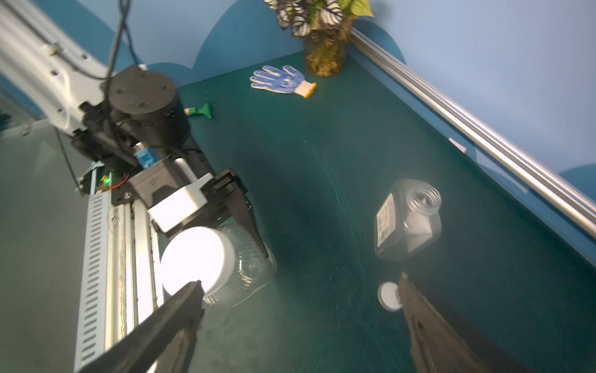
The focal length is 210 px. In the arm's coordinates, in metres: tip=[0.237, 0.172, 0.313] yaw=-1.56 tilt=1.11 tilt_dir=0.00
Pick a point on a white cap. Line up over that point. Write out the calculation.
White cap: pixel (199, 254)
Spot straight below the gripper: (299, 329)
Error right in the picture ~ -0.068 m
Error up in the picture ~ 0.026 m
Picture right, in the arm's axes = (cos(yaw), sin(yaw)) = (cos(-1.56), sin(-1.56)) = (0.011, -1.000)
Picture up, in the arm's axes = (-sin(yaw), cos(yaw)) = (1.000, 0.011)
Move = error right * picture right + error up * picture up = -0.068 * (0.011, -1.000) + 0.026 * (1.000, 0.011) = (0.025, 0.068) m
Goal = tip + move = (0.237, 0.172) + (0.025, 0.068) = (0.262, 0.240) m
Length of the move = sqrt(0.025**2 + 0.068**2) = 0.072 m
Lined up before moving (within 0.02 m)? 0.072 >= 0.02, so no
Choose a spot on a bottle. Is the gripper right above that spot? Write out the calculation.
Bottle: pixel (408, 219)
Spot straight below the gripper: (299, 329)
Error right in the picture ~ 0.148 m
Error up in the picture ~ 0.113 m
Picture right, in the arm's axes = (cos(yaw), sin(yaw)) = (cos(-1.56), sin(-1.56)) = (0.011, -1.000)
Picture up, in the arm's axes = (-sin(yaw), cos(yaw)) = (1.000, 0.011)
Move = error right * picture right + error up * picture up = 0.148 * (0.011, -1.000) + 0.113 * (1.000, 0.011) = (0.115, -0.147) m
Goal = tip + move = (0.237, 0.172) + (0.115, -0.147) = (0.352, 0.025) m
Length of the move = sqrt(0.115**2 + (-0.147)**2) = 0.187 m
Lined up (within 0.02 m)? 0.187 >= 0.02, so no
